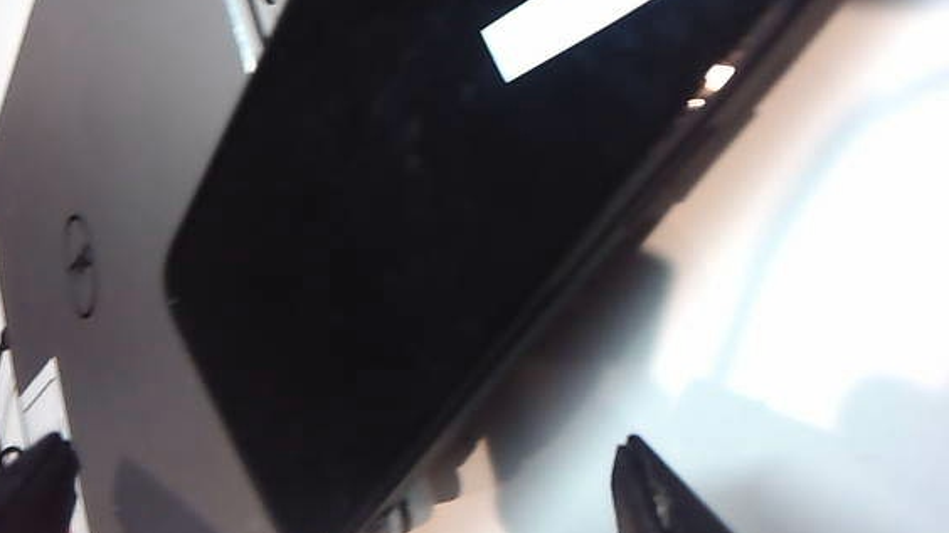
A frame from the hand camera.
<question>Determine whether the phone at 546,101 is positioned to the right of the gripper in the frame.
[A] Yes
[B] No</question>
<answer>[A]</answer>
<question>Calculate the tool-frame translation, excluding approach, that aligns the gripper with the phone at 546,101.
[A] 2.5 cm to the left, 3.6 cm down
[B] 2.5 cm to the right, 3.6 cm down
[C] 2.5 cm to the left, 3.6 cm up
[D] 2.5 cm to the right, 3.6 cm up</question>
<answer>[D]</answer>
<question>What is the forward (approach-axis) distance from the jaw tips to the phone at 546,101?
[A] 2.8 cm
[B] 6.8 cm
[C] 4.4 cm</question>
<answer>[A]</answer>
